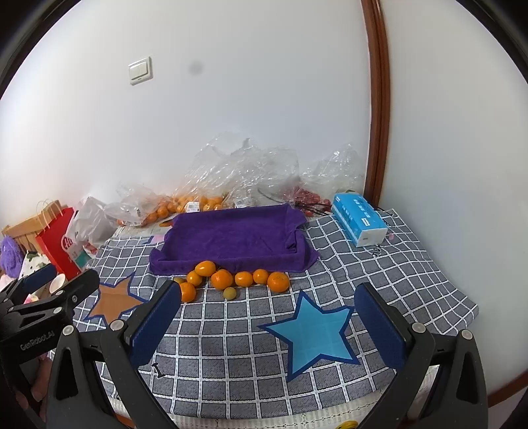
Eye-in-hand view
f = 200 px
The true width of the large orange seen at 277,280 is 4.2 centimetres.
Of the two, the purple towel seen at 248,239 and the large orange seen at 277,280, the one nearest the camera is the large orange.
